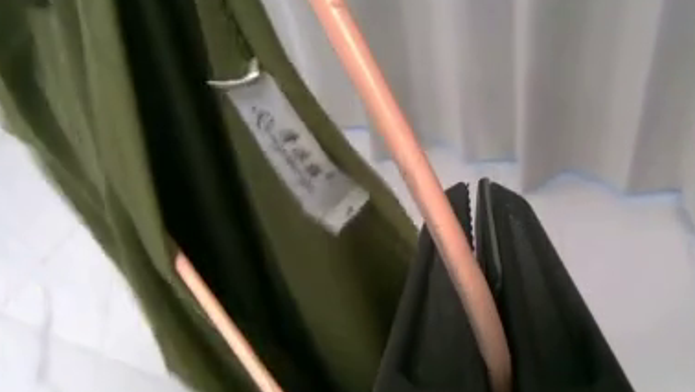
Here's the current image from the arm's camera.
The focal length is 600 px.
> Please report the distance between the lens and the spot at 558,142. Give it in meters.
roughly 1.39 m
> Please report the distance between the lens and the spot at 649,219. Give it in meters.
roughly 1.36 m
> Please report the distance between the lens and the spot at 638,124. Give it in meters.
roughly 1.22 m
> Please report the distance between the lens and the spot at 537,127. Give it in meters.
roughly 1.34 m
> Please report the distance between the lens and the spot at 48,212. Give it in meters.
roughly 1.78 m
